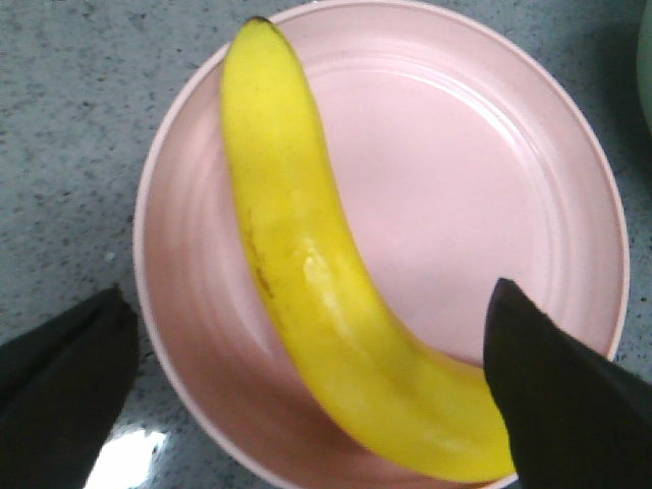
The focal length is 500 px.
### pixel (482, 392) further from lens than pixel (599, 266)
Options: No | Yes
No

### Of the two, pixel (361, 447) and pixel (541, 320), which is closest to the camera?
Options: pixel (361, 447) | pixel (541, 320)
pixel (541, 320)

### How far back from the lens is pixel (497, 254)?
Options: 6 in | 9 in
9 in

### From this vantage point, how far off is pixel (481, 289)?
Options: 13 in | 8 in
8 in

